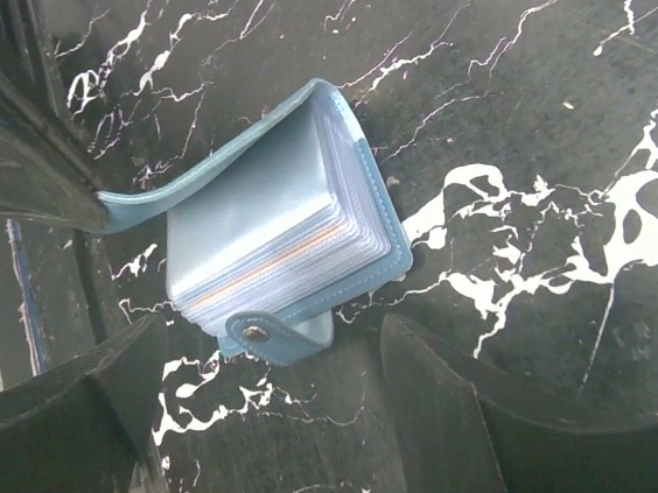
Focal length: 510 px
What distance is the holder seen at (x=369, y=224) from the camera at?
175 millimeters.

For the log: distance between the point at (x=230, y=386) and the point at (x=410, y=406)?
141 millimeters.

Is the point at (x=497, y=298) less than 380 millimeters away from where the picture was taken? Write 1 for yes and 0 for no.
1

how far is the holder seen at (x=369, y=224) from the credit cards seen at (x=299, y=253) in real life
26 millimeters.

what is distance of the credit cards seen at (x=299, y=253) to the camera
174 millimeters.

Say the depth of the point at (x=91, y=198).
182 millimeters.

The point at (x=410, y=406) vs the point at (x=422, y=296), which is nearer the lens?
The point at (x=410, y=406).

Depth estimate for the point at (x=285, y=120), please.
187 millimeters.

